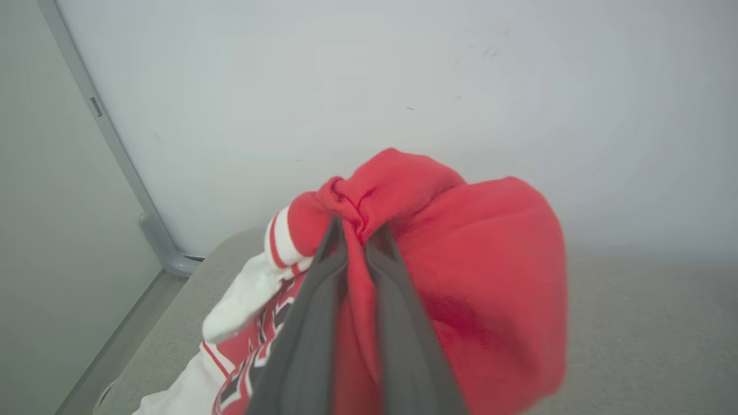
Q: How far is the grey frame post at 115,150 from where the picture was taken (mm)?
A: 563
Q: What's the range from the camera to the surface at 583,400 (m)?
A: 0.251
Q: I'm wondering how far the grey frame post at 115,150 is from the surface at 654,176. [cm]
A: 102.7
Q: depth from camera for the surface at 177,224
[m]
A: 0.752
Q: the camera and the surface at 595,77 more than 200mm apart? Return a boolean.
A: true
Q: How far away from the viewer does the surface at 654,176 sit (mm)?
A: 466
